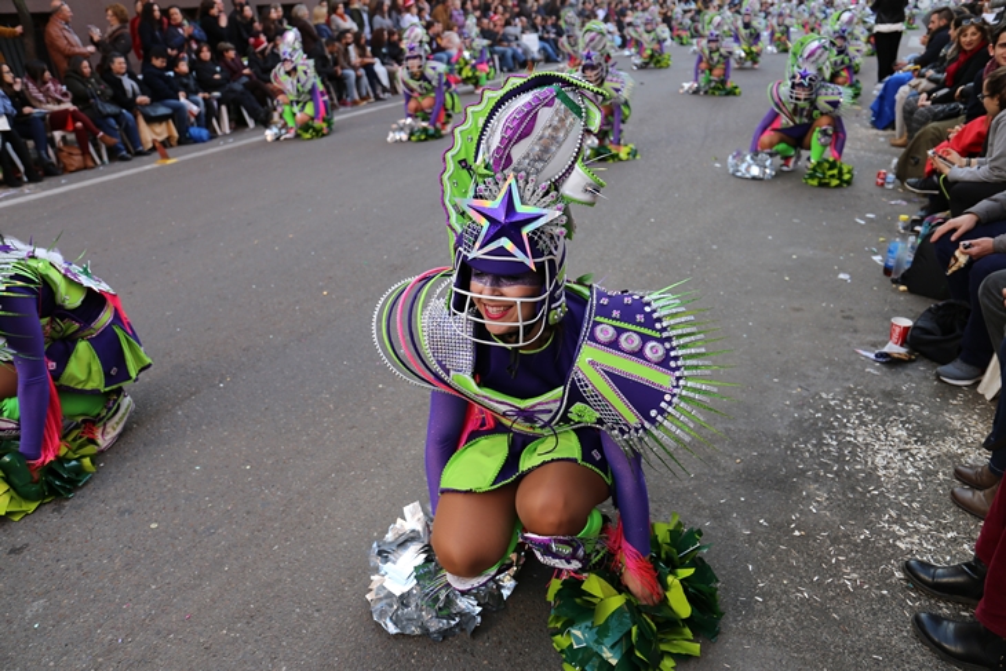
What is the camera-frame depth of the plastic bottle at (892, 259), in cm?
489.8
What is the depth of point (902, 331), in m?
3.906
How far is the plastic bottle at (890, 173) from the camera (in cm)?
703.5
